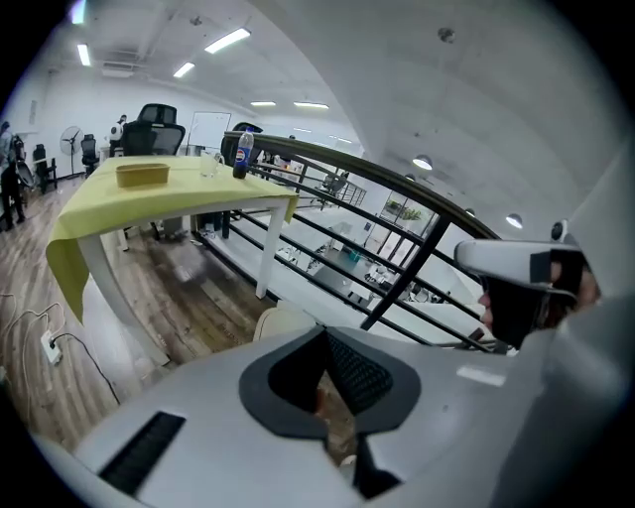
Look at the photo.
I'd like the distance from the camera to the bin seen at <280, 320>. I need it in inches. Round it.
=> 20 in, roughly.
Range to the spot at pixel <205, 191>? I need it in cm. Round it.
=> 34 cm, roughly.
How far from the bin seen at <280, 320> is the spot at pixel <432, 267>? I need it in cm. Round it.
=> That's roughly 606 cm.
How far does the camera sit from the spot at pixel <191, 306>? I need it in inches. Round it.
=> It's roughly 29 in from the lens.
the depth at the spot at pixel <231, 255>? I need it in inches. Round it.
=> Around 45 in.
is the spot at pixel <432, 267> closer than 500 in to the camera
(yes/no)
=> yes
